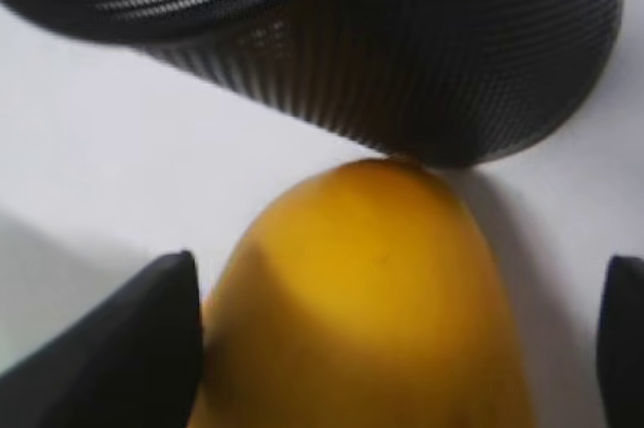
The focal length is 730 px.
[request] gap between jaw tips and the yellow mango at [367, 349]?
[reply] About 15 millimeters from the yellow mango at [367, 349].
